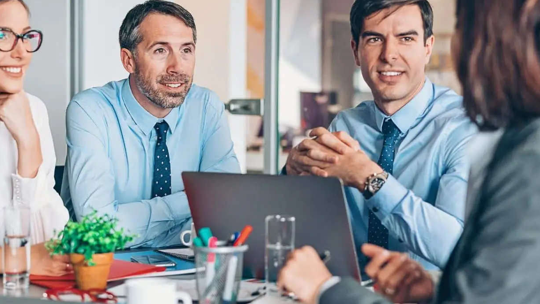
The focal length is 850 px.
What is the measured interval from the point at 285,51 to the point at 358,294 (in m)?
3.08

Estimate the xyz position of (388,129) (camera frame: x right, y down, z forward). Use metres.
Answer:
(0.35, -0.07, 2.53)

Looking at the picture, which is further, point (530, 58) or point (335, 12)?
point (335, 12)

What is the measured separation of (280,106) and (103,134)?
1.57m

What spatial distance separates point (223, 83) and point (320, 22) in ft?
1.94

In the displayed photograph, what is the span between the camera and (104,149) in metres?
2.80

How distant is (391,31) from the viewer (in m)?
2.54

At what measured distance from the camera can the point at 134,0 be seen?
4.41 meters

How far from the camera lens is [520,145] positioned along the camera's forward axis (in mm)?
1229

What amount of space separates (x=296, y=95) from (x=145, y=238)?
1.85 meters

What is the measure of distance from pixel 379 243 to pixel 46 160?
99 centimetres

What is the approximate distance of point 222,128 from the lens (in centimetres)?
314

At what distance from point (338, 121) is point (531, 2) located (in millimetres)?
1438

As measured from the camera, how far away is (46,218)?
2310mm

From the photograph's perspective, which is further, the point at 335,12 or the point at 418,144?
the point at 335,12

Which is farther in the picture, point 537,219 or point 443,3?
point 443,3

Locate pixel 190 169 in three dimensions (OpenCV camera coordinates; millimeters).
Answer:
(-281, 62, 3015)

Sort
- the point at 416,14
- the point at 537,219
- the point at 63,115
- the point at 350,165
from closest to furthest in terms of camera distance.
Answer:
the point at 537,219 < the point at 350,165 < the point at 416,14 < the point at 63,115

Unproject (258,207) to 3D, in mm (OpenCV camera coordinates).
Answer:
(-22, 112, 1736)

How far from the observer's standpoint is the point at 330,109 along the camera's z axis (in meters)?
4.33

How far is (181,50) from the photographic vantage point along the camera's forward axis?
10.1 feet

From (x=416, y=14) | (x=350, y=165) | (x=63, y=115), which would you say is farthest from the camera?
(x=63, y=115)

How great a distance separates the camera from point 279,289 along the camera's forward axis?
1683 mm
